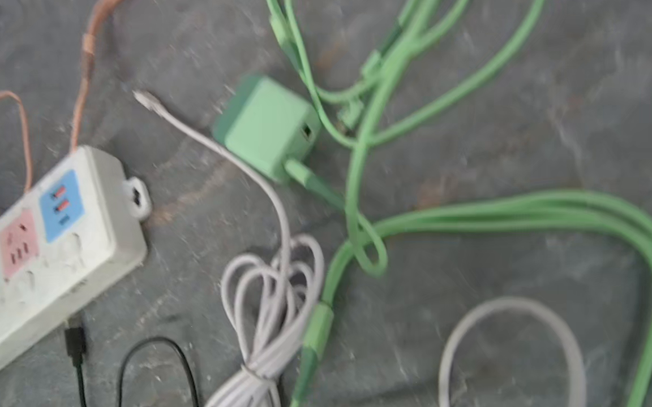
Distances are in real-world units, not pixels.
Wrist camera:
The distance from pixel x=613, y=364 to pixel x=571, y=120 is 0.094m.
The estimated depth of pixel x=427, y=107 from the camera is 0.197m.
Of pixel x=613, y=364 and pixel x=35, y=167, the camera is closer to pixel x=613, y=364.
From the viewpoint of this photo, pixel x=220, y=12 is 0.264m away.
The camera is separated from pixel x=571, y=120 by 0.174m.
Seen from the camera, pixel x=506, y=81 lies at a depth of 0.187m.
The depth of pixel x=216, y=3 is 0.267m.
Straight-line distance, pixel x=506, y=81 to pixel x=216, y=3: 0.195m.
